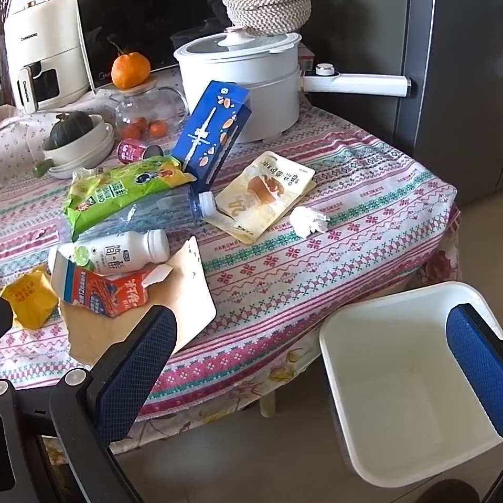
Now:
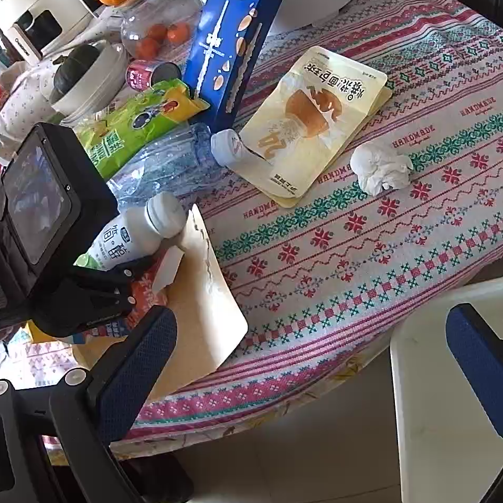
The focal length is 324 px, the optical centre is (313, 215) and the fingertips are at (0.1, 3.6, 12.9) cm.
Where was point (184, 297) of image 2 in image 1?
[164, 293]
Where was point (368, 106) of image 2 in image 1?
[301, 189]
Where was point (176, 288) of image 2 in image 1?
[158, 287]
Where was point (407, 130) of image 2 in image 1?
[325, 205]
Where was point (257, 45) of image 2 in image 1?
[232, 141]
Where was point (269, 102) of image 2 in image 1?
[236, 182]
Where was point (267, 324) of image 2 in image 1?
[233, 311]
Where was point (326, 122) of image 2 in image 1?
[273, 197]
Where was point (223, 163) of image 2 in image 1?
[204, 214]
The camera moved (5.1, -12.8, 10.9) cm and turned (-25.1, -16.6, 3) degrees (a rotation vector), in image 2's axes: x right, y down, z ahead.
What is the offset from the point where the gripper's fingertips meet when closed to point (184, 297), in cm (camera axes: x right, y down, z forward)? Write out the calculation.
Same point in image 1: (164, 293)
Lens distortion: large, but it has little effect on this depth
With the camera's turn undone = (164, 293) rotated by (25.1, 16.6, -3) degrees = (269, 152)
Parallax in y = 152 - 297 = -145 px
Pixels from centre = 152 - 215 = -63 px
Depth = (focal length * move down - pixels from centre * move ahead) / parallax = (324 * (-12.8) - (-63) * 10.9) / (-145) = (-4147.2 - (-686.7)) / (-145) = -3460.5 / (-145) = 23.9 cm
Right of the camera ~ -10.3 cm
Down from the camera ~ 6.6 cm
Offset = (right, down, depth) - fingertips = (-10.3, 6.6, 23.9) - (0.1, 3.6, 12.9) = (-10.4, 3.0, 11.0) cm
If I closed now, would that point be between the fingertips? no
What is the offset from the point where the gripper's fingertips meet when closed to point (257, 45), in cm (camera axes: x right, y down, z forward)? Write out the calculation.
Same point in image 1: (232, 141)
Lens distortion: too large to triangulate
Estimated depth ~ 26.9 cm
Right of the camera ~ -5.2 cm
Down from the camera ~ -15.9 cm
Offset = (right, down, depth) - fingertips = (-5.2, -15.9, 26.9) - (0.1, 3.6, 12.9) = (-5.3, -19.5, 14.0) cm
If I closed now, would that point be between the fingertips? no
